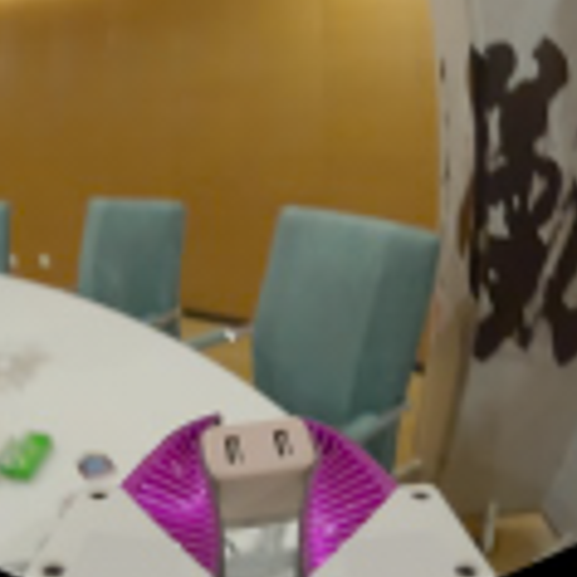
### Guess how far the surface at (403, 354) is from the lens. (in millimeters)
858 mm.

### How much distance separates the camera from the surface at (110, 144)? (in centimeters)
276.6 cm.

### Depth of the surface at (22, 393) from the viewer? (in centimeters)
58.6 cm.

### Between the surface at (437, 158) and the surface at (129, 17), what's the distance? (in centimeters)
229.3 cm.

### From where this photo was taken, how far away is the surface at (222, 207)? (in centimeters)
267.3 cm.

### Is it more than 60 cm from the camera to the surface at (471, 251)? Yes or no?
Yes.

